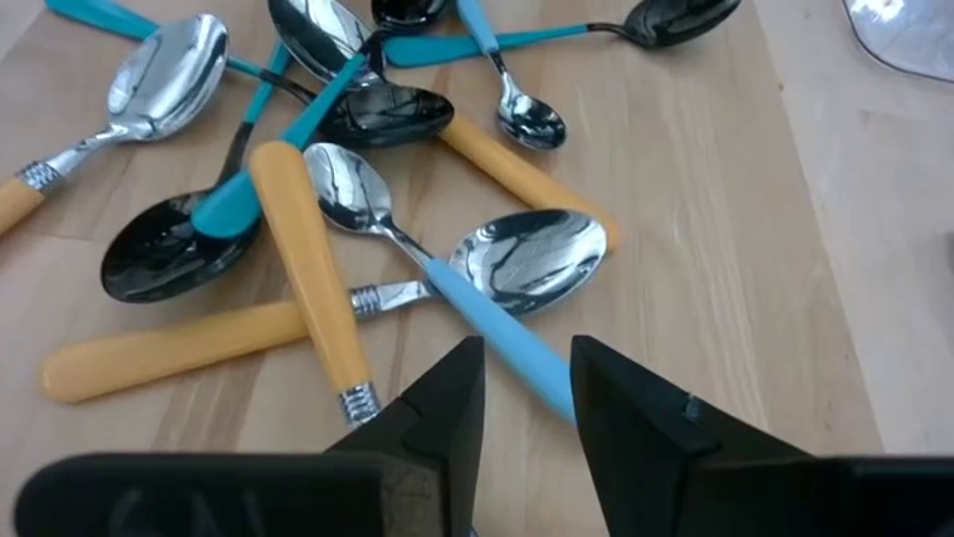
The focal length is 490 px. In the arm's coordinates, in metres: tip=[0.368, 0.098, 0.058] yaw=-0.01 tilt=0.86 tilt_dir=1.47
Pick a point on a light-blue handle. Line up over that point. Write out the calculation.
Light-blue handle: pixel (534, 363)
Spot straight below the gripper: (488, 415)
Offset right in the picture ≈ 0.014 m
Offset up in the picture ≈ 0.014 m
Picture right, in the arm's axes = (cos(yaw), sin(yaw)) = (cos(-0.01), sin(-0.01)) = (1.000, -0.010)
Picture up, in the arm's axes = (-sin(yaw), cos(yaw)) = (0.010, 1.000)
Move = offset right × picture right + offset up × picture up = 0.014 × (1.000, -0.010) + 0.014 × (0.010, 1.000) = (0.014, 0.014) m
Goal = tip + move = (0.368, 0.098) + (0.014, 0.014) = (0.382, 0.112) m
Length of the move = √(0.014² + 0.014²) = 0.01980 m
Lined up already (within 0.02 m)? 0.01980 < 0.02, so yes
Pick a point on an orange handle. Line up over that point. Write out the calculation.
Orange handle: pixel (276, 164)
Spot straight below the gripper: (488, 415)
Offset right in the picture ≈ -0.080 m
Offset up in the picture ≈ 0.078 m
Picture right, in the arm's axes = (cos(yaw), sin(yaw)) = (cos(-0.01), sin(-0.01)) = (1.000, -0.010)
Picture up, in the arm's axes = (-sin(yaw), cos(yaw)) = (0.010, 1.000)
Move = offset right × picture right + offset up × picture up = -0.080 × (1.000, -0.010) + 0.078 × (0.010, 1.000) = (-0.079, 0.079) m
Goal = tip + move = (0.368, 0.098) + (-0.079, 0.079) = (0.289, 0.177) m
Length of the move = √((-0.079)² + 0.079²) = 0.112 m
Lined up already (within 0.02 m)? 0.112 ≥ 0.02, so no
